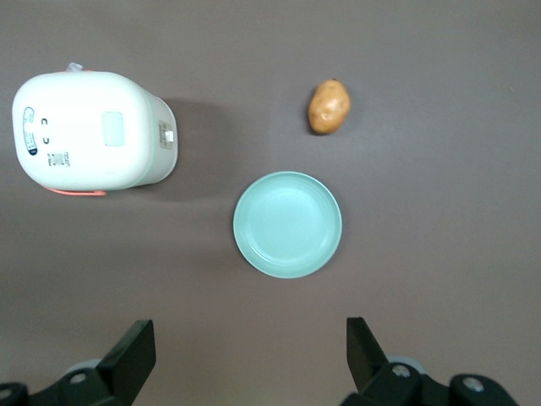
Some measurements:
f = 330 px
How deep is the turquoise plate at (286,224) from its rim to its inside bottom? 1.4 centimeters
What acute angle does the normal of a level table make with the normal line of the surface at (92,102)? 4 degrees
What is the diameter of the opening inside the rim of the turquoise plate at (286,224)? 18.3 centimeters
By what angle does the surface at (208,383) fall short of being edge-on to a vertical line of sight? 90 degrees
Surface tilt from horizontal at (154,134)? 89 degrees
